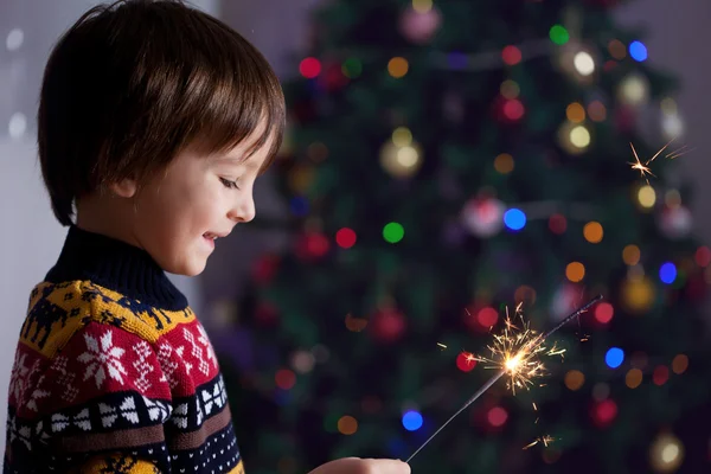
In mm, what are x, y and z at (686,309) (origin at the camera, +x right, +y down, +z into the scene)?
(940, 207, 2379)

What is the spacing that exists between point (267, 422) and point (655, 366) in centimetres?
107

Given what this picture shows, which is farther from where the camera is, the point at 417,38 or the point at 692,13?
the point at 692,13

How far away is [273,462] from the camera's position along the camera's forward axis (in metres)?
2.24

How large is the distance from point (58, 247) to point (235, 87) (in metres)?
0.80

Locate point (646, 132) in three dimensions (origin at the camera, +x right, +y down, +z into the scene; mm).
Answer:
(921, -332, 2654)

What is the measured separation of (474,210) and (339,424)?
2.15 feet

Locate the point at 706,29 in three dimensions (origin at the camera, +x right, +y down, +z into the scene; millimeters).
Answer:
(1258, -744, 3000)

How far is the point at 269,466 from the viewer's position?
2.24 metres

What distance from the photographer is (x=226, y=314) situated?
234 cm

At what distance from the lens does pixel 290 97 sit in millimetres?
2211

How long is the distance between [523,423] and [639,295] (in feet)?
1.53

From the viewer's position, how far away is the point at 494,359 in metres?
2.30

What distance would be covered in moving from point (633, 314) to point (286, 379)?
958mm

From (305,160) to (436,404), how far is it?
2.34ft

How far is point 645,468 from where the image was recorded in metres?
2.32

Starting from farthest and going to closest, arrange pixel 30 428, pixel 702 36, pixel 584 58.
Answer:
pixel 702 36 → pixel 584 58 → pixel 30 428

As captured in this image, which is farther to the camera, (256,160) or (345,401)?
(345,401)

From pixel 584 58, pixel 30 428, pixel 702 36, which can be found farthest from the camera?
pixel 702 36

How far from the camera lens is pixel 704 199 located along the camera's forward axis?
295 centimetres

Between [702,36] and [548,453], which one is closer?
[548,453]

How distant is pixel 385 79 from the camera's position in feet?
6.97

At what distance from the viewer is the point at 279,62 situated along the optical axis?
2875 mm
